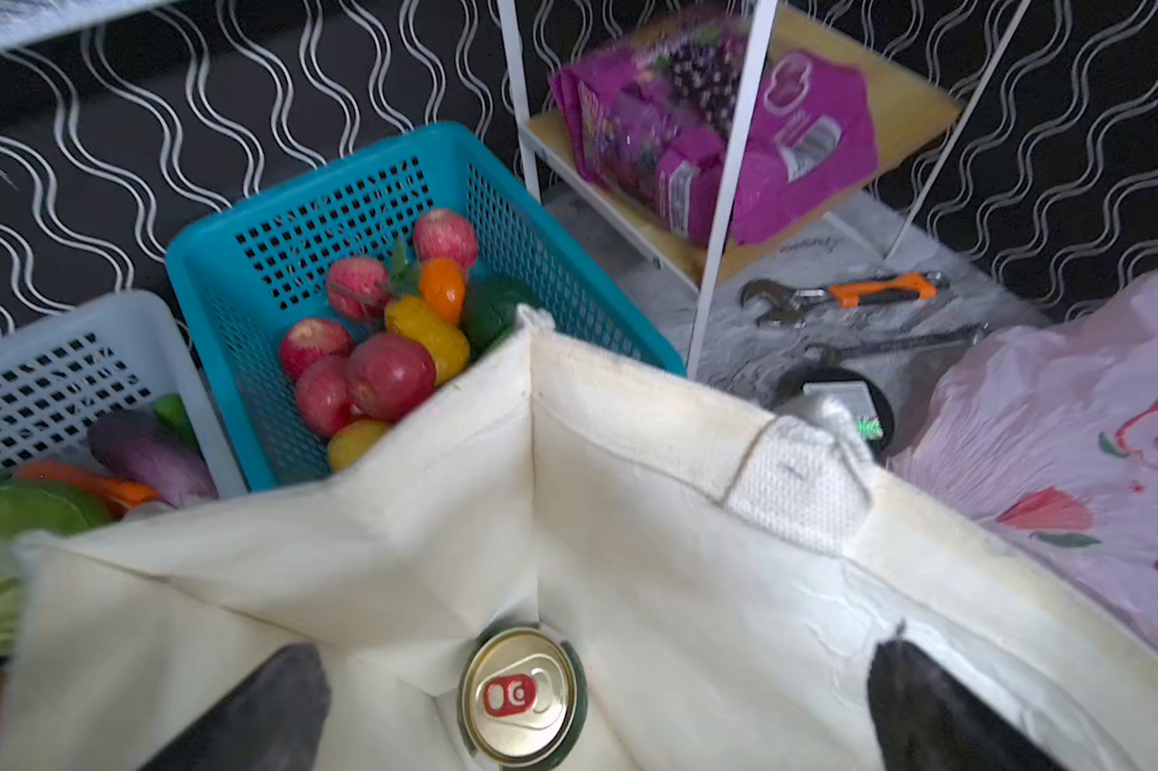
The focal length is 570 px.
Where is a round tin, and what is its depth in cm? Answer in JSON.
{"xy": [524, 694], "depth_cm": 27.3}
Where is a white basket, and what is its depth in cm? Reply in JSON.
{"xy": [14, 400], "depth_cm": 40.6}
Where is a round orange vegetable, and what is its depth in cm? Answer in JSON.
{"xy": [439, 272], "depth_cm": 48.7}
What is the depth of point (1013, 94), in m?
0.526
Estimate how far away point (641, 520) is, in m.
0.202
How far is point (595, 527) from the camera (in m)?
0.233
